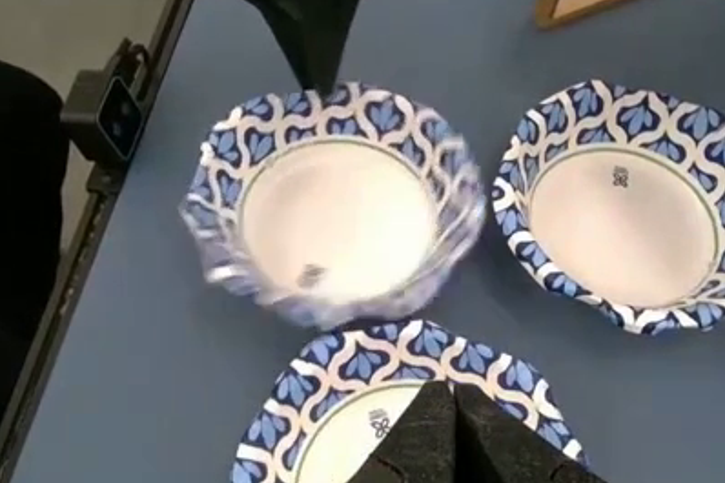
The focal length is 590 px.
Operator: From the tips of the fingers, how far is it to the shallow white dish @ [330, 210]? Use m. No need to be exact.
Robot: roughly 0.29 metres
